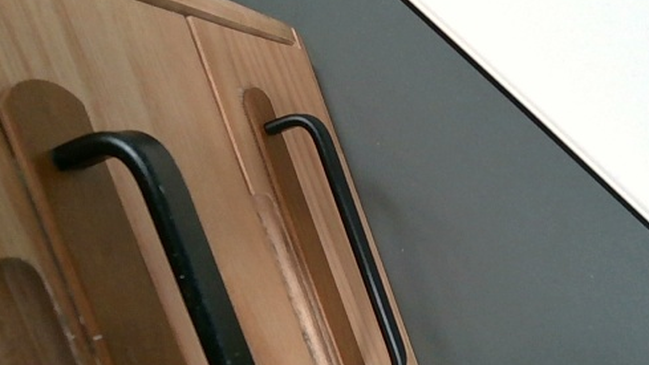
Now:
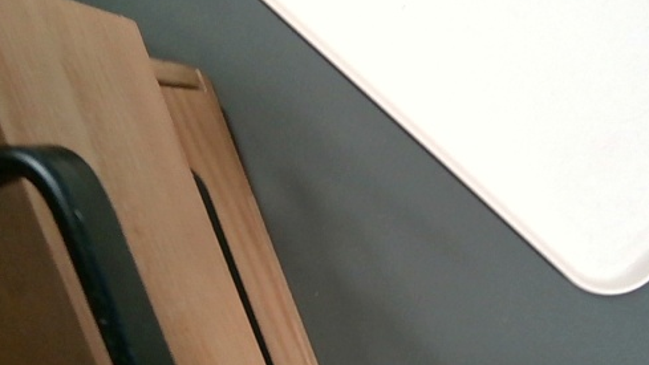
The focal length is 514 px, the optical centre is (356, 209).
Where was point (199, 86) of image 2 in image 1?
[295, 43]
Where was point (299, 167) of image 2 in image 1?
[390, 125]
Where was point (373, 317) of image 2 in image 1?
[459, 273]
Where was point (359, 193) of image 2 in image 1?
[450, 150]
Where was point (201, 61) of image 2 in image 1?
[294, 19]
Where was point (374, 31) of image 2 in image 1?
out of view
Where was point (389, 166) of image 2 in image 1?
[482, 123]
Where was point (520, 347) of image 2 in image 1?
[607, 302]
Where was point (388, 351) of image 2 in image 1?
[472, 305]
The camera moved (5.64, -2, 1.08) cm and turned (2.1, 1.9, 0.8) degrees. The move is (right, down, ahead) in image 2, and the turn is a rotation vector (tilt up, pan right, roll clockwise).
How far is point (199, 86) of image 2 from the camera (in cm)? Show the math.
Same point in image 1: (295, 43)
Lens distortion: small
Without the rotation = (295, 43) rotated by (-2.1, -1.9, -0.8) degrees = (276, 64)
Parallax in x = 276 − 199 = 77 px
Pixels from centre = 276 − 356 = -80 px
Depth = (focal length × move right − pixels from centre × move ahead) / parallax = (514 × 5.64 − (-80) × 1.08) / 77 = (2898.96 − (-86.4)) / 77 = 2985.36 / 77 = 38.8 cm
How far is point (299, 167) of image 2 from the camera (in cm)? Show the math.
Same point in image 1: (390, 125)
Lens distortion: small
Without the rotation = (390, 125) rotated by (-2.1, -1.9, -0.8) degrees = (372, 144)
Parallax in x = 372 − 299 = 73 px
Pixels from centre = 372 − 356 = 16 px
Depth = (focal length × move right − pixels from centre × move ahead) / parallax = (514 × 5.64 − 16 × 1.08) / 73 = (2898.96 − 17.28) / 73 = 2881.68 / 73 = 39.5 cm
